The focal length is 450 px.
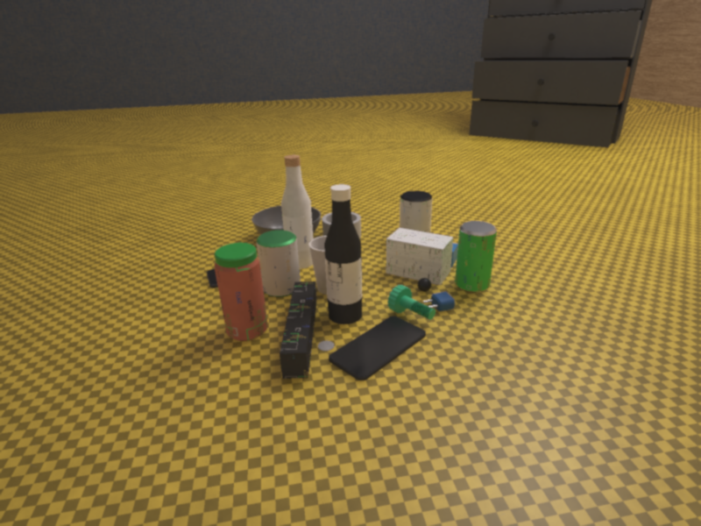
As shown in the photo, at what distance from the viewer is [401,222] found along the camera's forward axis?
3.424 feet

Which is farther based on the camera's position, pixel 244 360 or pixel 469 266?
pixel 469 266

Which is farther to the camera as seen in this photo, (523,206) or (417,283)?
(523,206)

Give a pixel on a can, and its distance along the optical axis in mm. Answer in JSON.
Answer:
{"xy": [415, 210], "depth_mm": 1009}

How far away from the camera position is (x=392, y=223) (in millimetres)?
1170

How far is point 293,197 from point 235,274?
27.4cm

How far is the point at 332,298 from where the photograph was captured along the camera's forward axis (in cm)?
74.8

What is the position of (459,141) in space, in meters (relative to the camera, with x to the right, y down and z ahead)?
(0.503, -0.559, 2.067)

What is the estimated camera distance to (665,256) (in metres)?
0.960

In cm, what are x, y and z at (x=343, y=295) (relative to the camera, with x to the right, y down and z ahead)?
(-1.1, 5.4, 73.7)

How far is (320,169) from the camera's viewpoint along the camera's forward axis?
1.683m

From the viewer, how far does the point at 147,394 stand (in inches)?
24.46

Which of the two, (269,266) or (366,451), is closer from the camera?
(366,451)

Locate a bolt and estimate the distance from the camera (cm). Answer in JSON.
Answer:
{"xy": [405, 302], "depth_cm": 76.6}

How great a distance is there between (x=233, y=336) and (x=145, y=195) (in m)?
0.928

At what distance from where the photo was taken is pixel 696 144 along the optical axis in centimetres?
189.3

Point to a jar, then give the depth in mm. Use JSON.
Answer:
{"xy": [241, 291], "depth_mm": 681}

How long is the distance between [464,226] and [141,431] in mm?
604

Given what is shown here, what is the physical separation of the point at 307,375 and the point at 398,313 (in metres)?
0.215

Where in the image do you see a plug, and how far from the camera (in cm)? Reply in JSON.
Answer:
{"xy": [442, 302], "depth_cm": 77.9}

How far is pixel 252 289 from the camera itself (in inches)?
27.17
